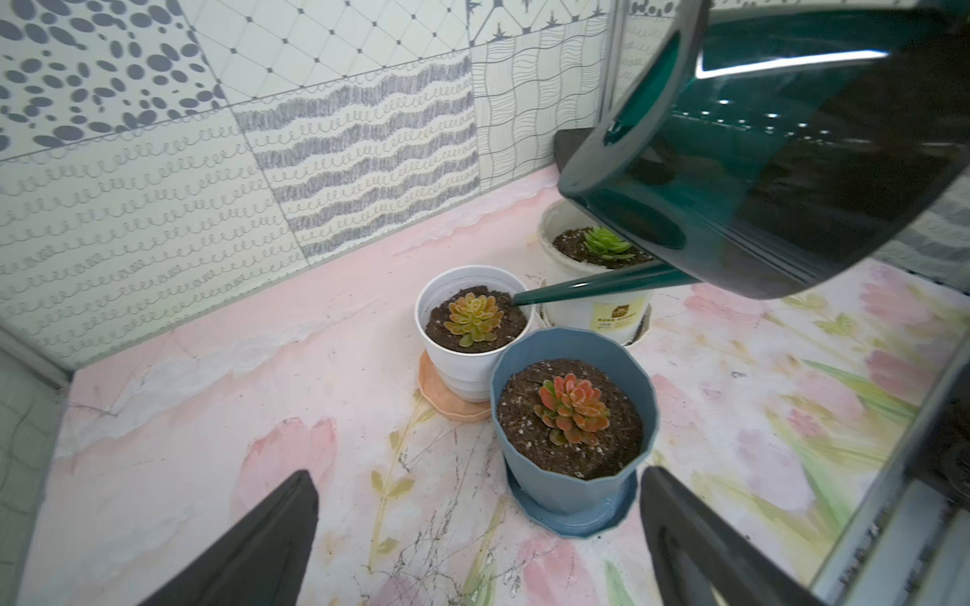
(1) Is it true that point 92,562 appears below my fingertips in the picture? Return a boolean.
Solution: True.
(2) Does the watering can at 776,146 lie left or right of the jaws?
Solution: My answer: right.
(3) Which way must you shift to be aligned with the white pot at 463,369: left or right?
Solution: Confirmed: left.
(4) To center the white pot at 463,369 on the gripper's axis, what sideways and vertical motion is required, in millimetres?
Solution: You'd move 16 mm left and 130 mm down.
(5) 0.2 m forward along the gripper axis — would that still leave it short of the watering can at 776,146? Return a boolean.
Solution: false
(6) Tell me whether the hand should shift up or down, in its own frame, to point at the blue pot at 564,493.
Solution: The gripper should go down.
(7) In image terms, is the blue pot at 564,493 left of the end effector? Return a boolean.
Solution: false
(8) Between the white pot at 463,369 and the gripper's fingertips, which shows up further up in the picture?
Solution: In the picture, the white pot at 463,369 appears further up.
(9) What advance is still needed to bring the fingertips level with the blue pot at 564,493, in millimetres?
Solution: About 105 mm, forward only.
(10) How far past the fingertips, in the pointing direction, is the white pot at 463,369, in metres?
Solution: Approx. 0.213 m.
